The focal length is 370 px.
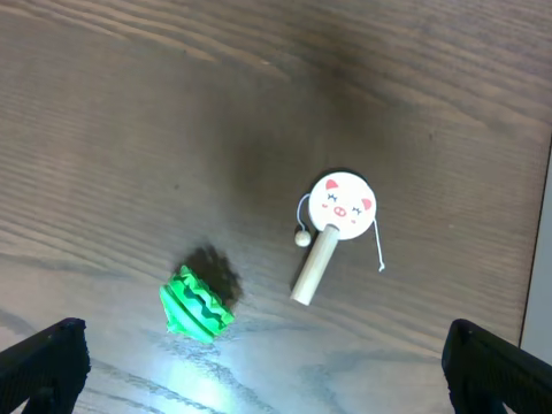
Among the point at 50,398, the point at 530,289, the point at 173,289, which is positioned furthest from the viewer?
the point at 530,289

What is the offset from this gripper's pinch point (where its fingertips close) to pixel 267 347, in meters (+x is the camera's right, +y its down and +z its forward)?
(-0.002, 0.070, 0.181)

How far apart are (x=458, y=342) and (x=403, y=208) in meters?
0.206

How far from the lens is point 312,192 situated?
0.283m

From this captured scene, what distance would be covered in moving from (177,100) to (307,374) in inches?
9.15

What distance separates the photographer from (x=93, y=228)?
0.280 meters

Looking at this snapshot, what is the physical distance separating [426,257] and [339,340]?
3.60 inches

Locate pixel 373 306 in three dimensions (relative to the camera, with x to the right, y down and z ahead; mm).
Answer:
(73, 75, 283)

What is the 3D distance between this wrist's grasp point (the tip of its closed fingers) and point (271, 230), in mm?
191

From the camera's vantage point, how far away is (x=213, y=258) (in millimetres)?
282

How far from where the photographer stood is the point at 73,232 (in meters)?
0.279

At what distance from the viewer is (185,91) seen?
0.296 metres

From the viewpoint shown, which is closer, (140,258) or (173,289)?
(173,289)

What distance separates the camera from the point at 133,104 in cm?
29.2

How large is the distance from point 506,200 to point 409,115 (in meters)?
0.100

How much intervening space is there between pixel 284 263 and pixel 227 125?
11.6 centimetres

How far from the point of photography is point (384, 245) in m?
0.289

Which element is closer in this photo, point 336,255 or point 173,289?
point 173,289

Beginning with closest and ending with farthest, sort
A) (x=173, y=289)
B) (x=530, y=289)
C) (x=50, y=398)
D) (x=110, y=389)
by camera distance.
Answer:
(x=50, y=398)
(x=173, y=289)
(x=110, y=389)
(x=530, y=289)

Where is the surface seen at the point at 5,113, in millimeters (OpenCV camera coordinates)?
(-217, -75, 287)

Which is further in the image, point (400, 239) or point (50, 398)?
point (400, 239)

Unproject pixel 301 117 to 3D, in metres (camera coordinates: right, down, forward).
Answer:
(0.020, -0.070, 0.297)

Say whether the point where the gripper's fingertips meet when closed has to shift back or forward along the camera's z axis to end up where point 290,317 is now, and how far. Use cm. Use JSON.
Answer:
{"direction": "forward", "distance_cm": 18.4}

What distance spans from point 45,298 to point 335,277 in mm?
219

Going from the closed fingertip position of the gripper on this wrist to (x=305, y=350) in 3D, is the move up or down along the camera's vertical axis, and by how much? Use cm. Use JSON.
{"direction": "down", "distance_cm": 7.2}

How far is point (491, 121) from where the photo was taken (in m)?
0.304

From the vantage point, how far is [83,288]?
27.5 centimetres
